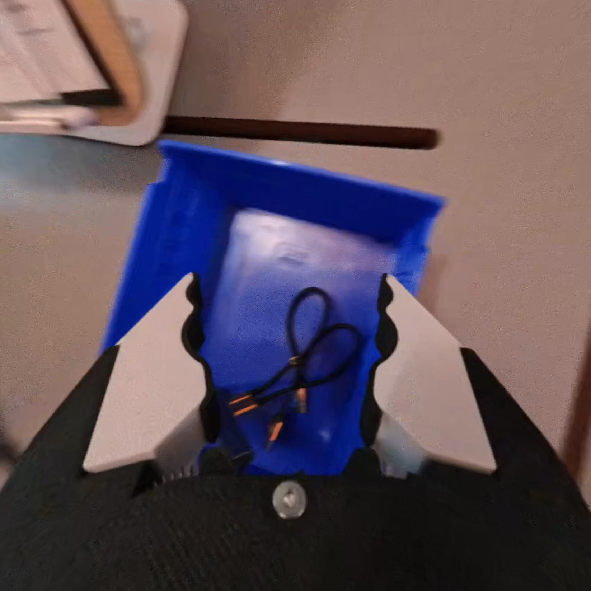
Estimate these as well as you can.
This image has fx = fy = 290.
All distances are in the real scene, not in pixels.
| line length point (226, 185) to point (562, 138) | 11.9 inches |
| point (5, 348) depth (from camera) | 14.5 inches |
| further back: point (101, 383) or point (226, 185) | point (226, 185) |
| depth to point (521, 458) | 2.4 inches |
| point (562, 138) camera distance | 10.3 inches |
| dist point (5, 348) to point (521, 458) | 20.8 inches |
